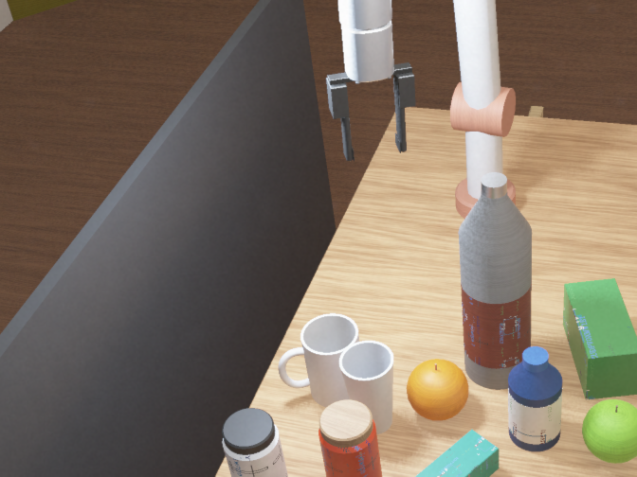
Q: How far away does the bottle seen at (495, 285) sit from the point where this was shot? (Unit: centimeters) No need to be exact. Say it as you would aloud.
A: one hundred twenty-five centimetres
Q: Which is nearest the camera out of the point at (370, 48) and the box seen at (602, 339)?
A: the point at (370, 48)
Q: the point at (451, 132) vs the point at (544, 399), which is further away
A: the point at (451, 132)
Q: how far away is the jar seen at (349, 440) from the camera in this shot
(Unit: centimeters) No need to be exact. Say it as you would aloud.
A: one hundred fourteen centimetres
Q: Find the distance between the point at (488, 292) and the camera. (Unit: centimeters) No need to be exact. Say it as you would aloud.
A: one hundred twenty-six centimetres
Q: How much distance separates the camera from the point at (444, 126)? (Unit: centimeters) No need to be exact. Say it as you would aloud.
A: one hundred eighty-six centimetres
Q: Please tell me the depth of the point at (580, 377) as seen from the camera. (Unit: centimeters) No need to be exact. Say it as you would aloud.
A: one hundred thirty-five centimetres
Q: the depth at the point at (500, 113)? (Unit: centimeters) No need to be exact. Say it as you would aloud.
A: one hundred fifty-one centimetres
